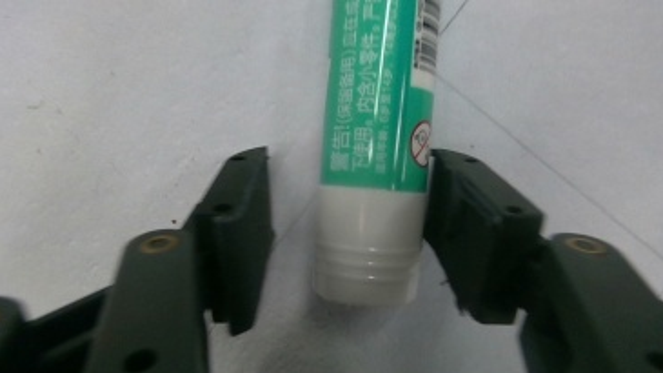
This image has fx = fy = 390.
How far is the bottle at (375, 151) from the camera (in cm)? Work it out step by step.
Physical span ≈ 2.3 cm
Opposite edges: (323, 147), (428, 155)
Span in the image = sqrt((428 - 323)^2 + (155 - 147)^2) = 105 px
Distance from the camera = focal length * physical span / span in the image = 390 * 2.3 / 105 = 8.5 cm
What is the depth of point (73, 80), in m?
0.104
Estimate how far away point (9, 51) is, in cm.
10.3
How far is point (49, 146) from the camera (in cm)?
10.5
